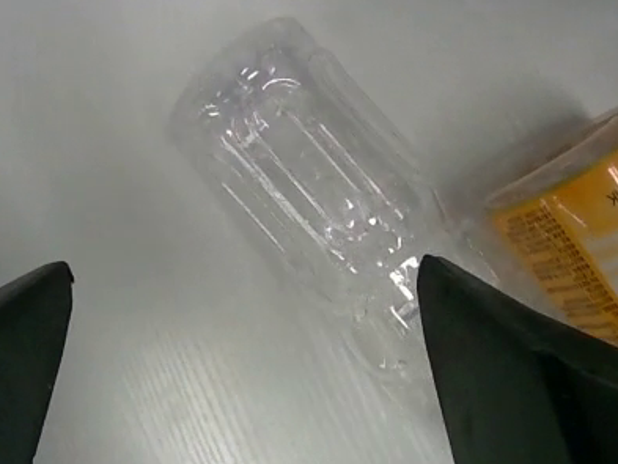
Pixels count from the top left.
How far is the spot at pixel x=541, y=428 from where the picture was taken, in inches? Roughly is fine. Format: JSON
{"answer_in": 3}

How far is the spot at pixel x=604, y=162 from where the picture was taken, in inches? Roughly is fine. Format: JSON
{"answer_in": 7}

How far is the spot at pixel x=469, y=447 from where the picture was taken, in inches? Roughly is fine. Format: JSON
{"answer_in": 5}

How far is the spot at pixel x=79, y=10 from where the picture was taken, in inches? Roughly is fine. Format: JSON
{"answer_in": 10}

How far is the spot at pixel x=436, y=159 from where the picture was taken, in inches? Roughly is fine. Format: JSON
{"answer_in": 10}

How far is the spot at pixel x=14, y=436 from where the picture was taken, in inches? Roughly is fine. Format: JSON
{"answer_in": 4}

